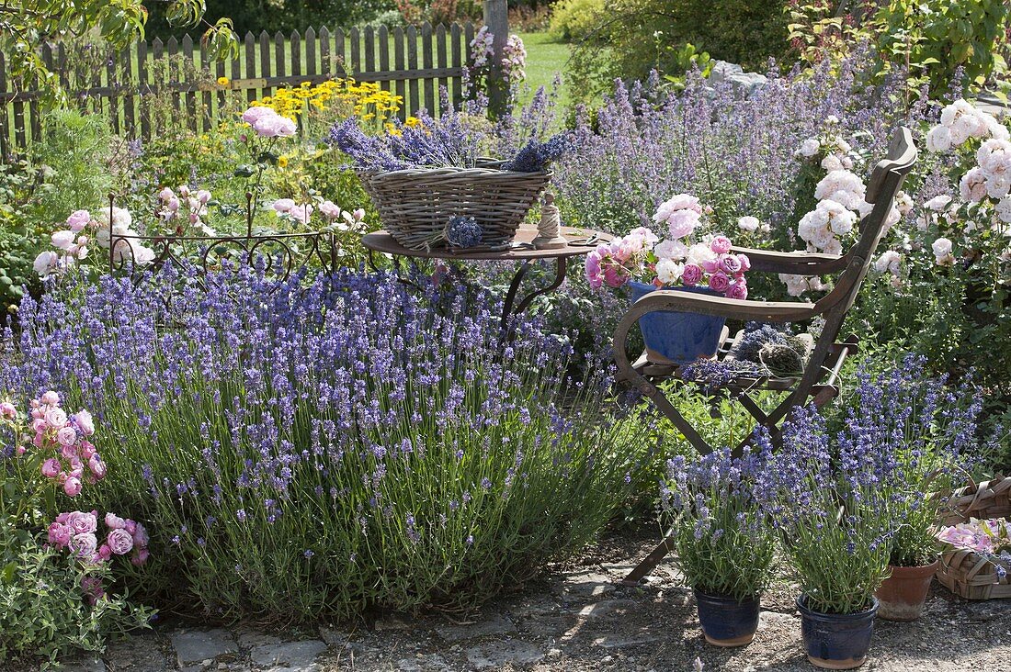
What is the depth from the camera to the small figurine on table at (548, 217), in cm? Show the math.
Edge pixels: (546, 192), (561, 248)
Actual size parallel to the image plane ≈ 21.5 cm
Size in pixels = √((561 - 546)² + (248 - 192)²) = 58 px
Focal length ≈ 1130 px
Distance = focal length · actual size / size in pixels = 1130 · 21.5 / 58 = 418.9 cm
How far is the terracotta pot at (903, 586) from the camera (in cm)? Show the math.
Edge pixels: (878, 616), (937, 560)
Actual size parallel to the image plane ≈ 23.6 cm
Size in pixels = √((937 - 878)² + (616 - 560)²) = 81 px
Distance = focal length · actual size / size in pixels = 1130 · 23.6 / 81 = 329.2 cm
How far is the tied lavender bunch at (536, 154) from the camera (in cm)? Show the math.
Edge pixels: (501, 169), (571, 137)
Actual size parallel to the image plane ≈ 26.4 cm
Size in pixels = √((571 - 501)² + (169 - 137)²) = 77 px
Distance = focal length · actual size / size in pixels = 1130 · 26.4 / 77 = 387.4 cm
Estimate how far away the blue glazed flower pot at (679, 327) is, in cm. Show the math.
Edge pixels: (638, 322), (725, 322)
Actual size parallel to the image plane ≈ 27.1 cm
Size in pixels = 725 - 638 = 87 px
Distance = focal length · actual size / size in pixels = 1130 · 27.1 / 87 = 352.0 cm
